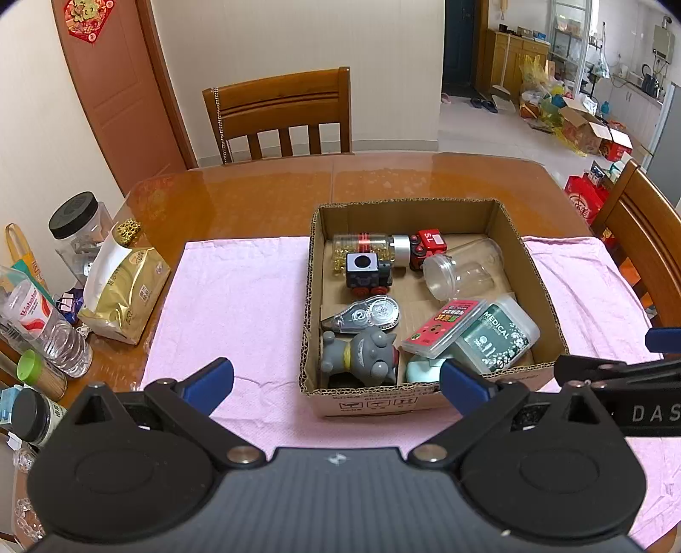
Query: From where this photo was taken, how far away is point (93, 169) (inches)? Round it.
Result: 41 inches
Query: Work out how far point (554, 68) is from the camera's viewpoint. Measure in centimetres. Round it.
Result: 240 centimetres
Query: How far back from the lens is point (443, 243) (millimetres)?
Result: 379 millimetres
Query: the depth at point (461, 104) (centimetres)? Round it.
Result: 271 centimetres
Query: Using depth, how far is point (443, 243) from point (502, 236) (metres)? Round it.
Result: 0.09 metres
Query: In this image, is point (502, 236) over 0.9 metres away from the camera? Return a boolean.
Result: false
